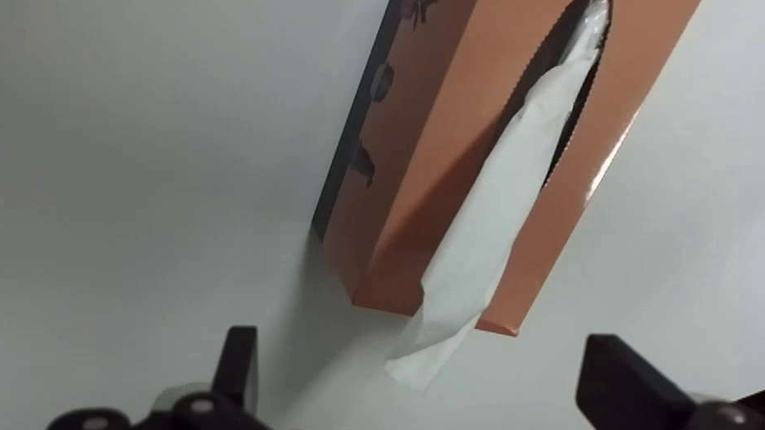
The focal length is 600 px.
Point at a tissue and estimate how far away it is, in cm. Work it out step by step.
Location: (495, 215)
Endpoints: (477, 176), (533, 206)
Apparent size = sqrt((533 - 477)^2 + (206 - 176)^2) = 64 px
True size: about 2.9 cm
Distance = focal length * true size / apparent size = 600 * 2.9 / 64 = 27.2 cm
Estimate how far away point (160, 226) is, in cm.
42.9
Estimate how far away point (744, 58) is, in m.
0.46
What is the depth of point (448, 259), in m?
0.28
